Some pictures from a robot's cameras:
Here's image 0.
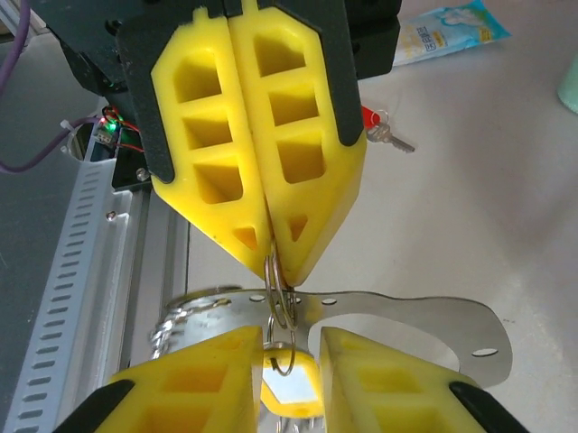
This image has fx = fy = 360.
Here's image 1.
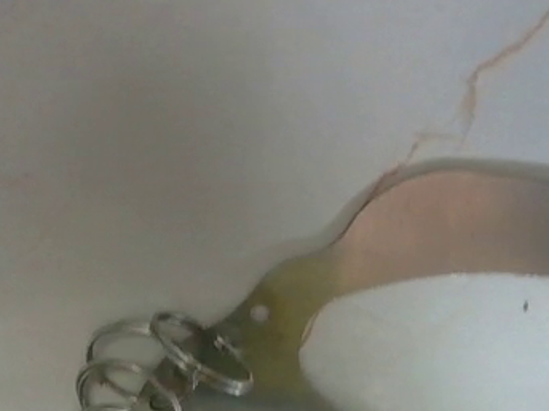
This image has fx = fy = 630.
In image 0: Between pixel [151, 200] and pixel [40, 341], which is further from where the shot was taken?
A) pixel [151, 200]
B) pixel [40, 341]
A
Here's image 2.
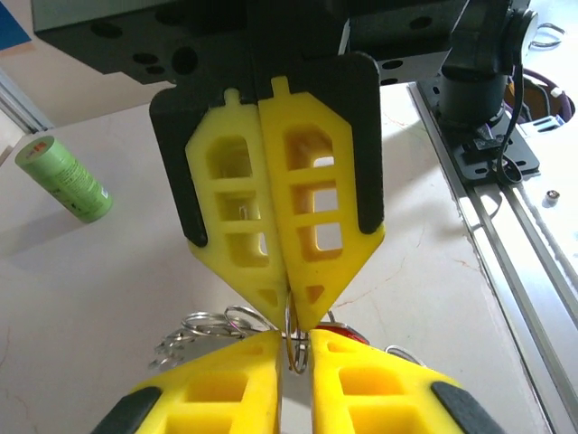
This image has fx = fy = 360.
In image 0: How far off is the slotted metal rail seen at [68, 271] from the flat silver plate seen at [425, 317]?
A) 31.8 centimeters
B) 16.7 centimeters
A
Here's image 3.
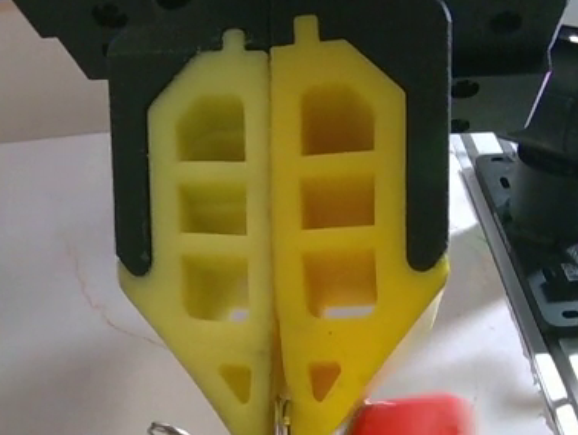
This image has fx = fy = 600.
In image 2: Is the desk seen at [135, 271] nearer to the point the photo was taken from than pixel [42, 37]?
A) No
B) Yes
A
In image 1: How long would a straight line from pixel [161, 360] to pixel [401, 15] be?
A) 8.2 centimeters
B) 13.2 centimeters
A
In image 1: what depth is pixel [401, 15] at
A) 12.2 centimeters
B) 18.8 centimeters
A
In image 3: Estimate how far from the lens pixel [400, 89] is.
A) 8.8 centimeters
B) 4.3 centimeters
A
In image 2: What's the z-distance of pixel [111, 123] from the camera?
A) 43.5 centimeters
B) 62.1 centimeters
B
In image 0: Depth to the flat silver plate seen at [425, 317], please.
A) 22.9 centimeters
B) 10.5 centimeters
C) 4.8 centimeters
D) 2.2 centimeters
B
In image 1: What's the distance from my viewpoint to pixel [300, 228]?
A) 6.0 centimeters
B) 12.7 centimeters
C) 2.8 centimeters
B
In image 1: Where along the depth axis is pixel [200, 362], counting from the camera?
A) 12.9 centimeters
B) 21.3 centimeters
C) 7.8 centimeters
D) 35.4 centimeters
A
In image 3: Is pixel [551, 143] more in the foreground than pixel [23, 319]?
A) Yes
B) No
A
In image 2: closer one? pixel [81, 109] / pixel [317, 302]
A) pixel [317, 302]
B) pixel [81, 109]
A
